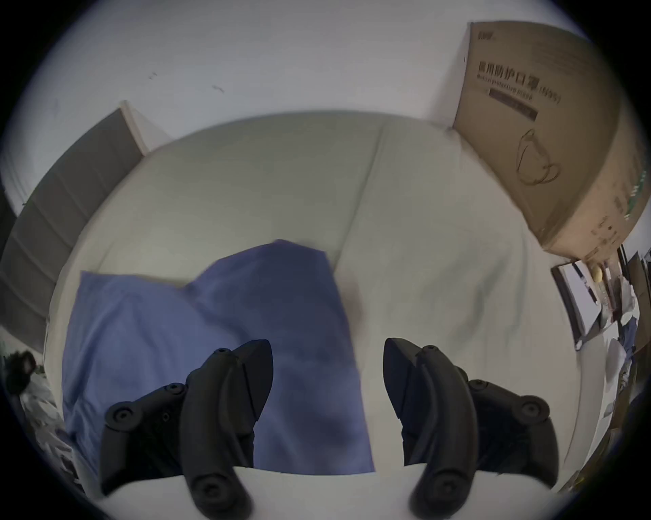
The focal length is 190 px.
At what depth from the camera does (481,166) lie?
337mm

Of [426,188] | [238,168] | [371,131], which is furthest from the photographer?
[371,131]

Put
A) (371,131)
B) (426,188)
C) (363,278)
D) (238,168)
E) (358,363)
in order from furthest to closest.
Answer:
(371,131)
(238,168)
(426,188)
(363,278)
(358,363)

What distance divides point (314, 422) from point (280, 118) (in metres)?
0.68

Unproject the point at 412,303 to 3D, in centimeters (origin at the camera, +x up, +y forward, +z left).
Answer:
(-4.1, 16.8, -8.2)

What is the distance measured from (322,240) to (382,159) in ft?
0.71

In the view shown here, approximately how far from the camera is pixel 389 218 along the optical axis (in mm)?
227

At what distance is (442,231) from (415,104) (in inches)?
24.34

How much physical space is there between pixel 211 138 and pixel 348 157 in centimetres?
44.5

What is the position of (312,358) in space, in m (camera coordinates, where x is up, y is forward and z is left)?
(-0.079, 0.143, 0.010)

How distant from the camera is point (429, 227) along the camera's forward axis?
22.0 cm

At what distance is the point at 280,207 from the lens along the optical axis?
0.24m

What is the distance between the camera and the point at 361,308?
167mm

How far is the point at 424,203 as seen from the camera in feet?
0.80

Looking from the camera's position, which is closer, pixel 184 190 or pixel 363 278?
pixel 363 278

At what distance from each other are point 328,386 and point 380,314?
0.08 metres

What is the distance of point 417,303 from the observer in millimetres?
168

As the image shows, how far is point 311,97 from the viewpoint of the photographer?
52.4cm

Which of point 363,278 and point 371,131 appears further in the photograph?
point 371,131

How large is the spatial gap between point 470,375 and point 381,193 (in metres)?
0.25

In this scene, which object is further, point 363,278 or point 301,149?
point 301,149

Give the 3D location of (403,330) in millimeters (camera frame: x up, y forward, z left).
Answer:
(-62, 155, -69)

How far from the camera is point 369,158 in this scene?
1.019 ft
